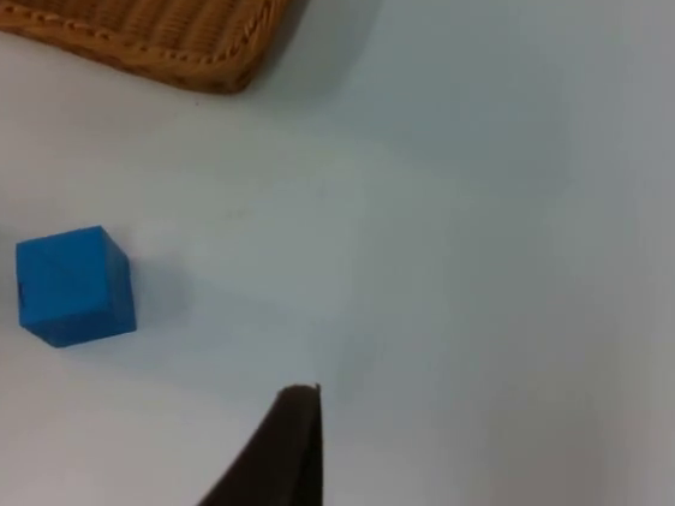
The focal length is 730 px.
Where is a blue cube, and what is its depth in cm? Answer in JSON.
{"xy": [75, 287], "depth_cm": 40.3}
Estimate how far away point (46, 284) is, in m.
0.404
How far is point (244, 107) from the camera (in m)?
0.504
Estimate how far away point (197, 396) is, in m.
0.425
